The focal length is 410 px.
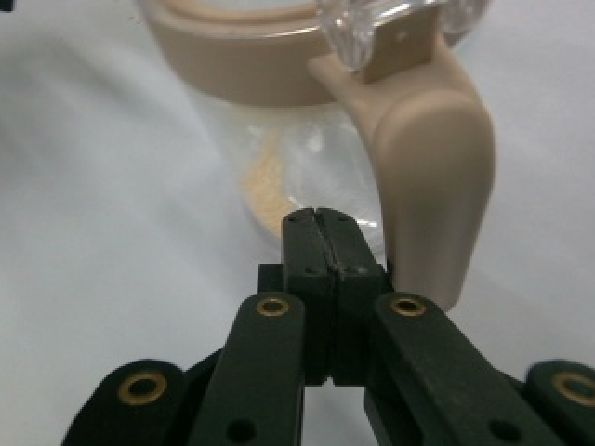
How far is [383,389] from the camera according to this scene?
0.228 ft

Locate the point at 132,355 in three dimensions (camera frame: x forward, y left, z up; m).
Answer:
(0.142, 0.059, -0.048)

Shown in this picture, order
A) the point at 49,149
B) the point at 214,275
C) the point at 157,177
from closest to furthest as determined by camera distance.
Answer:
the point at 214,275 → the point at 157,177 → the point at 49,149

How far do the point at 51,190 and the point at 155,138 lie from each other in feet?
0.185

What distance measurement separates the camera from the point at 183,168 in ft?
0.594

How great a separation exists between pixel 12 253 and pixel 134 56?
127 mm

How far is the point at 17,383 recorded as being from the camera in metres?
0.145

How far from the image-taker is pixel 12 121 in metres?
0.223

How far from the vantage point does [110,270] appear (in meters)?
0.162

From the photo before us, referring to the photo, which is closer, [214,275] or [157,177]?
[214,275]

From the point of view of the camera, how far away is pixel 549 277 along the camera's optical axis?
12.7 cm

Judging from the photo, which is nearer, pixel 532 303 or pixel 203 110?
pixel 532 303

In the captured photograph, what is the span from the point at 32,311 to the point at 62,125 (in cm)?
10.6

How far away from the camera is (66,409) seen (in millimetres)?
137

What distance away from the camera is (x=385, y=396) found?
0.069 m

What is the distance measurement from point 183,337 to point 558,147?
0.152 metres

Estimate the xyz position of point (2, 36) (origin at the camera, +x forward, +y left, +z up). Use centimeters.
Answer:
(27.2, 20.5, 13.0)

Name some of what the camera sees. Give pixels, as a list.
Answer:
- glass wall (263, 158)
- beige handle (434, 175)
